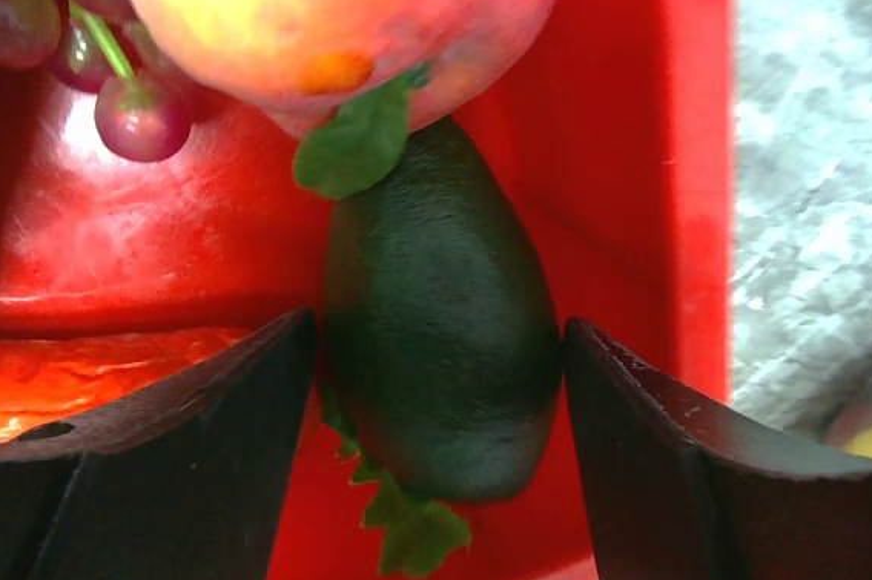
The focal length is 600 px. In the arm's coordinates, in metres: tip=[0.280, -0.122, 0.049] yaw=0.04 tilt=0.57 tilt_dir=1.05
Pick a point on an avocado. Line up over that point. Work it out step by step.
Avocado: pixel (441, 332)
Where the gripper would land: (437, 326)
Error right in the image ≈ -0.007 m
Error up in the image ≈ 0.012 m
Image right, in the arm's axes = (cos(yaw), sin(yaw)) = (cos(0.04), sin(0.04)) = (0.999, 0.040)
Image up, in the arm's axes = (-sin(yaw), cos(yaw)) = (-0.040, 0.999)
Move = error right · image right + error up · image up = -0.007 · (0.999, 0.040) + 0.012 · (-0.040, 0.999) = (-0.007, 0.012) m
Goal = tip + move = (0.280, -0.122) + (-0.007, 0.012) = (0.273, -0.110) m
Length of the move = √((-0.007)² + 0.012²) = 0.014 m
Lined up before moving (within 0.02 m)? 0.014 < 0.02, so yes
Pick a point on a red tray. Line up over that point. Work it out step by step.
Red tray: pixel (605, 129)
Where the gripper would land: (437, 326)
Error right in the image ≈ 0.028 m
Error up in the image ≈ 0.051 m
Image right, in the arm's axes = (cos(yaw), sin(yaw)) = (cos(0.04), sin(0.04)) = (0.999, 0.040)
Image up, in the arm's axes = (-sin(yaw), cos(yaw)) = (-0.040, 0.999)
Move = error right · image right + error up · image up = 0.028 · (0.999, 0.040) + 0.051 · (-0.040, 0.999) = (0.026, 0.052) m
Goal = tip + move = (0.280, -0.122) + (0.026, 0.052) = (0.306, -0.070) m
Length of the move = √(0.026² + 0.052²) = 0.058 m
Lined up before moving (within 0.02 m)? 0.058 ≥ 0.02, so no
